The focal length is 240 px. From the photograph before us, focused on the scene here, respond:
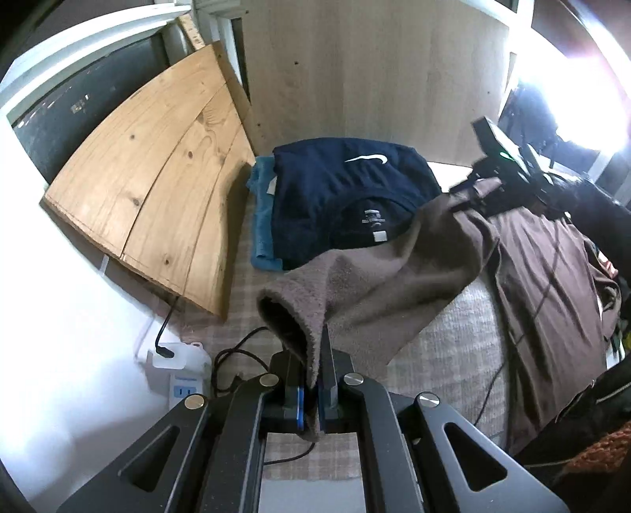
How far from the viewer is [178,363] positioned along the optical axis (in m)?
0.21

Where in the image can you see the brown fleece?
(375, 272)

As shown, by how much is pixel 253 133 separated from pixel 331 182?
0.751ft

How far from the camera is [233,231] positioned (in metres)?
0.36

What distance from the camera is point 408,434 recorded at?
61mm

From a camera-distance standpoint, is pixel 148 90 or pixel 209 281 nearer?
pixel 148 90

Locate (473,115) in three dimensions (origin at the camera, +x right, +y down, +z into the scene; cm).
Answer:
(34.9, -33.1, 36.7)

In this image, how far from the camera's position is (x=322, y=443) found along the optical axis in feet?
0.79

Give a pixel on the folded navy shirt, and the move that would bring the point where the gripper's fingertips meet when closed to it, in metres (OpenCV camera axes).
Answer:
(335, 197), offset (0.032, -0.132, 0.200)

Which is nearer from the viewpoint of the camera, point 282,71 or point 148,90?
point 148,90

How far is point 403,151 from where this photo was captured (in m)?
0.38

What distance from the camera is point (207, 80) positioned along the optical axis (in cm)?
27.8

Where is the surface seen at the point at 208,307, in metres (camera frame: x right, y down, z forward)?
(-0.130, 0.050, 0.280)

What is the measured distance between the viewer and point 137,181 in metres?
0.18

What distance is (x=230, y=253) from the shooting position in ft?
1.13

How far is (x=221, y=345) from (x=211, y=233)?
15.0 centimetres

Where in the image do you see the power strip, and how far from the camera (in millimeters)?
[183,389], 242 millimeters

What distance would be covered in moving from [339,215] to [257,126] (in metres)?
0.28

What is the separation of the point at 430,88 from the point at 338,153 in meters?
0.25

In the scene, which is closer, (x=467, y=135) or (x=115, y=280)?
(x=115, y=280)
